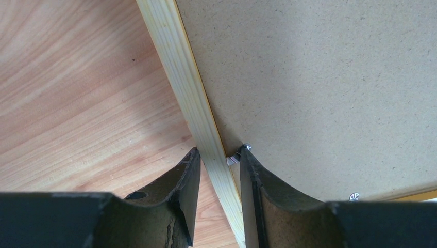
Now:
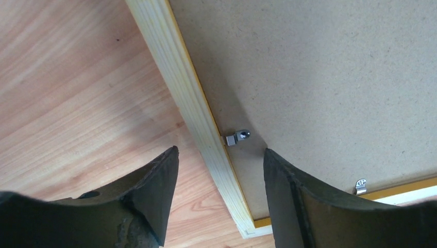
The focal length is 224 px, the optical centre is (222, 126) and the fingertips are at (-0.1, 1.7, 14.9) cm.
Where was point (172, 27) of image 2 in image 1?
[186, 49]
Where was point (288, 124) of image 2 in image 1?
[287, 139]
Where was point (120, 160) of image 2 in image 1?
[126, 170]
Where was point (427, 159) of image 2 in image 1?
[416, 175]
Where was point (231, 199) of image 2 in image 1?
[231, 209]
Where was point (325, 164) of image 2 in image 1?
[321, 178]
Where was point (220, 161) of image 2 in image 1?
[222, 173]
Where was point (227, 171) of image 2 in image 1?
[229, 182]
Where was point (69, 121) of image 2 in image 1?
[80, 132]
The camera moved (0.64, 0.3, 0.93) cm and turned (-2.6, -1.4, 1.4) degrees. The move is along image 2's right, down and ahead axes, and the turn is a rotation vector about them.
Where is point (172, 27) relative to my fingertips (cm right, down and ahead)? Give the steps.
Match in image 1: (186, 49)
Lens distortion: small
Without the rotation = (186, 49) rotated by (2.6, 1.4, -1.4) degrees = (189, 39)
Disparity in x = 189 - 172 = 17 px
Pixels from centre = 189 - 222 = -33 px
Depth = (focal length * move right - pixels from centre * move ahead) / disparity = (224 * 0.64 - (-33) * 0.93) / 17 = (143.36 - (-30.69)) / 17 = 174.05 / 17 = 10.2 cm
Right of the camera = (x - centre x) * depth / focal length = (172 - 222) * 10.2 / 224 = -2.3 cm
Down from the camera = (y - centre y) * depth / focal length = (27 - 126) * 10.2 / 224 = -4.5 cm
Offset = (right, down, depth) - fingertips = (-2.3, -4.5, 10.2) - (-0.1, 1.7, 14.9) = (-2.2, -6.2, -4.7) cm
Would closing now pinch that exact spot? no
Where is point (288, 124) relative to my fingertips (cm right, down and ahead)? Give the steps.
Match in image 1: (287, 139)
Lens distortion: small
Without the rotation = (287, 139) rotated by (2.6, 1.4, -1.4) degrees = (293, 127)
Disparity in x = 293 - 288 = 5 px, too small to triangulate
Depth ~ 14.3 cm
Right of the camera = (x - centre x) * depth / focal length = (288 - 222) * 14.3 / 224 = 4.2 cm
Down from the camera = (y - centre y) * depth / focal length = (124 - 126) * 14.3 / 224 = -0.1 cm
Offset = (right, down, depth) - fingertips = (4.2, -0.1, 14.3) - (-0.1, 1.7, 14.9) = (4.3, -1.8, -0.6) cm
Would closing now pinch that exact spot? maybe
